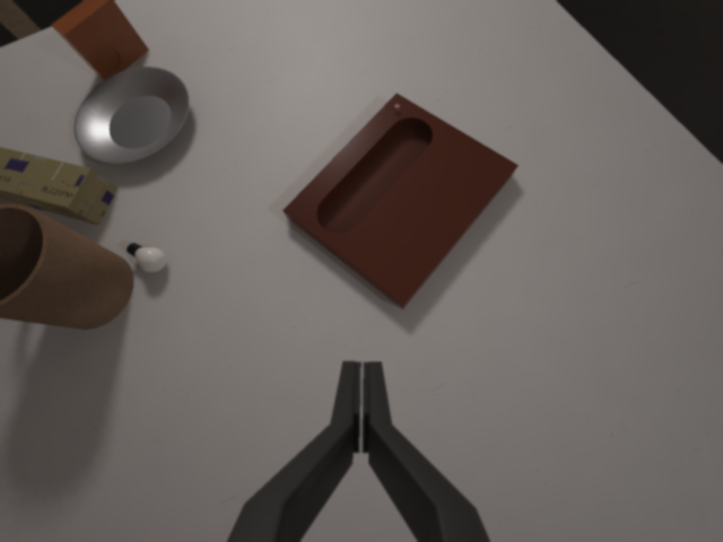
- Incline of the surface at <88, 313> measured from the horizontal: 88 degrees
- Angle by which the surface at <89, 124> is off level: 27 degrees
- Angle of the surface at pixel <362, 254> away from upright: 90 degrees
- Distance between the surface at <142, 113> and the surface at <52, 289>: 280 mm
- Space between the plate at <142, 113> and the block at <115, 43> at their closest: 21 mm
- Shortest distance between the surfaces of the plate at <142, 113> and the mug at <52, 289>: 107 mm
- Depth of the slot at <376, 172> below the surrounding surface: 18 mm
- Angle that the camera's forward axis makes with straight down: 19 degrees
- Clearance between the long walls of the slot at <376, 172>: 51 mm
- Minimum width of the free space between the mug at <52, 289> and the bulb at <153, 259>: 10 mm
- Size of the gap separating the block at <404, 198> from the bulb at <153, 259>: 140 mm
